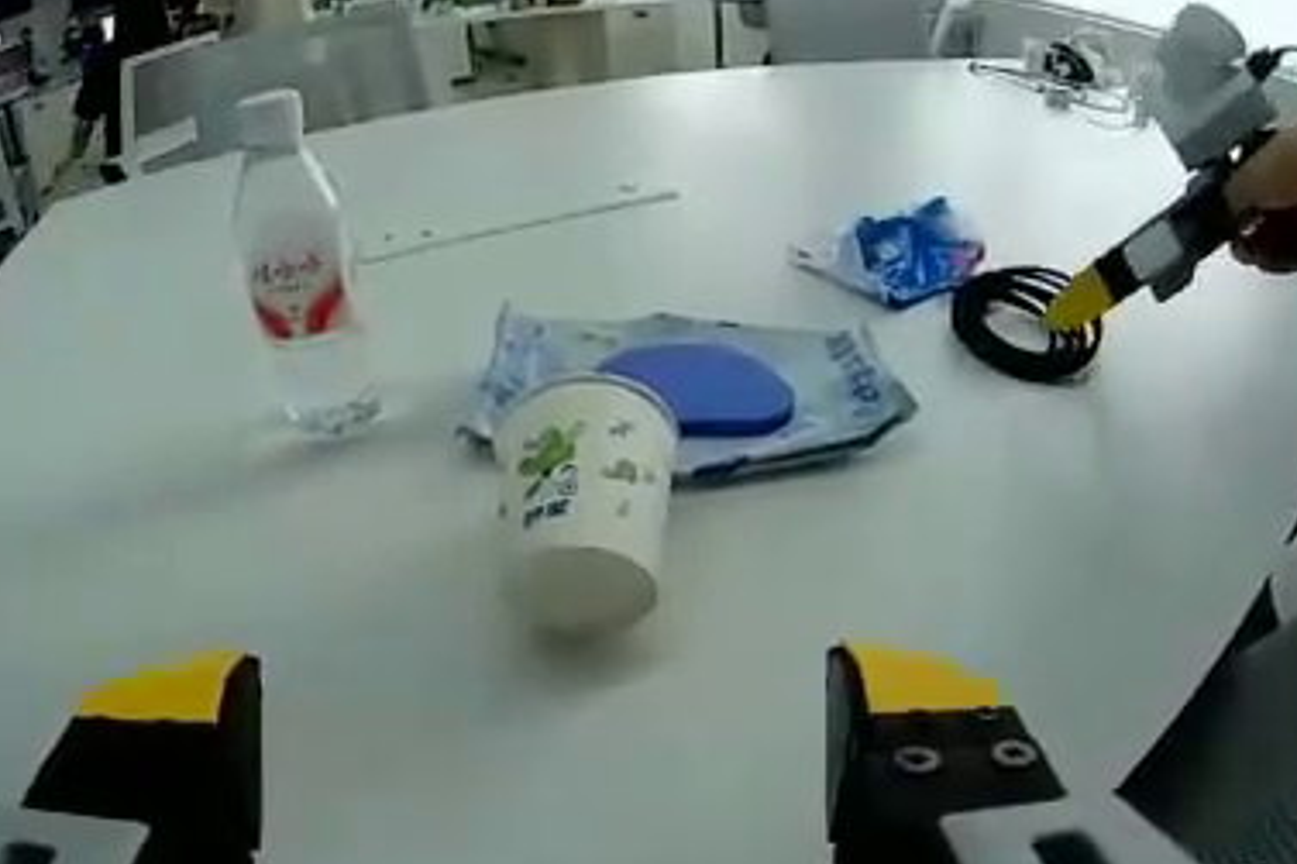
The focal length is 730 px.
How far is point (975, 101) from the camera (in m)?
1.034
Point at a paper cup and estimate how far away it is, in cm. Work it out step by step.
Pixel: (586, 442)
Opposite edges: (504, 502), (665, 502)
Span in pixels = 665 − 504 = 161 px
Physical span ≈ 5.6 cm
Depth = focal length × physical span / span in pixels = 730 × 5.6 / 161 = 25.4 cm
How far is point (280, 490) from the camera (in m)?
0.335
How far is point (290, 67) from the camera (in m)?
1.219
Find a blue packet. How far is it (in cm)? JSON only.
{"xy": [903, 259], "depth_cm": 47.3}
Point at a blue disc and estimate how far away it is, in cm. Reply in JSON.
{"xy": [724, 397], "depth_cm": 35.3}
